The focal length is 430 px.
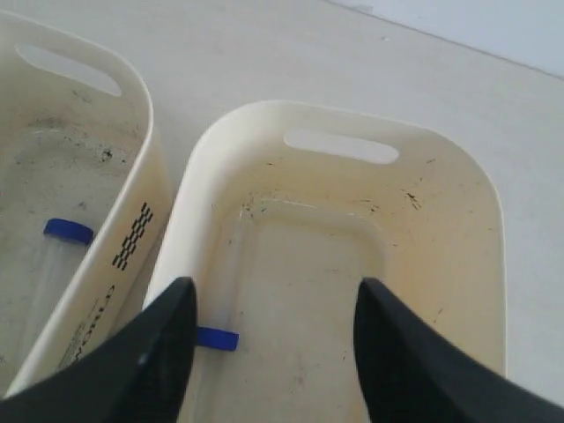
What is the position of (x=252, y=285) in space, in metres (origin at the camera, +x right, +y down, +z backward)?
(-0.023, 0.074, -0.351)

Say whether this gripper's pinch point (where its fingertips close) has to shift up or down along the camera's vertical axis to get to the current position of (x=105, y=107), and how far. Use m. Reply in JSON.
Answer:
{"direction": "up", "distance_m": 0.096}

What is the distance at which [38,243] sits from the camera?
344 millimetres

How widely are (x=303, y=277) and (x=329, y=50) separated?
0.224m

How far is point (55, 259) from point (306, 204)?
205mm

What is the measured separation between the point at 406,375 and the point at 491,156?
38.5 centimetres

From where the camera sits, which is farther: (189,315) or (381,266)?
(381,266)

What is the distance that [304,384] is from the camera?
0.333 m

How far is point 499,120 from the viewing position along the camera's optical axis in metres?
0.430

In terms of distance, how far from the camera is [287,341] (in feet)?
1.118

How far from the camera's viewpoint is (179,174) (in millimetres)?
375

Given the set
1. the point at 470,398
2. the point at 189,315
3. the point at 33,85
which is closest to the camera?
the point at 470,398

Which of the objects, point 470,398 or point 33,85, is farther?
point 33,85

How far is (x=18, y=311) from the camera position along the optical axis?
1.075ft

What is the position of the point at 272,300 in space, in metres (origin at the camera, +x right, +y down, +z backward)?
(-0.006, 0.086, -0.349)

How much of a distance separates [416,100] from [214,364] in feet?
0.991

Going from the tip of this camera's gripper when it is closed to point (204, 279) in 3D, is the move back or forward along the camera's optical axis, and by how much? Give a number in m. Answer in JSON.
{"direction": "forward", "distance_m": 0.224}

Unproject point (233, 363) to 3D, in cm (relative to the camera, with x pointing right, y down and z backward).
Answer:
(-3.6, 13.0, -33.4)

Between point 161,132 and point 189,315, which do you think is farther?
point 161,132

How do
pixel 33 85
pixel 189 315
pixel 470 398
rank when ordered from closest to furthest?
pixel 470 398 → pixel 189 315 → pixel 33 85

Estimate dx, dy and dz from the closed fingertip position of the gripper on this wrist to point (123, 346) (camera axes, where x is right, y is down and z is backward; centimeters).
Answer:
(-2.8, -0.4, 3.9)

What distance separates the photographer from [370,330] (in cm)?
10.3

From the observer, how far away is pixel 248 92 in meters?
0.405

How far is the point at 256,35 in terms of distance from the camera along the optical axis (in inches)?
16.77

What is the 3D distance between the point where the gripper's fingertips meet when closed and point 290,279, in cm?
23.9

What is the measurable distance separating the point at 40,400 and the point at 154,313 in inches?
1.26

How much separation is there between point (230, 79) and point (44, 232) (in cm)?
20.5
